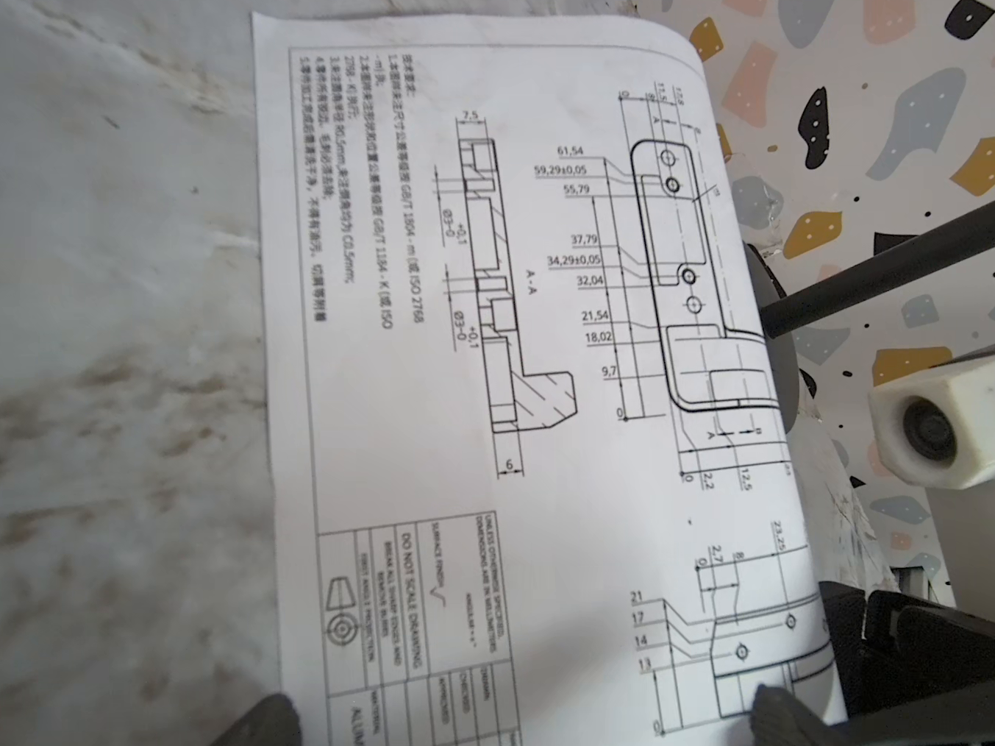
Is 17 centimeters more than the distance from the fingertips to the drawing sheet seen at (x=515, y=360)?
Yes

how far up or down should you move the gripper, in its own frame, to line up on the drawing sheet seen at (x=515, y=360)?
Up: 5.0 centimeters

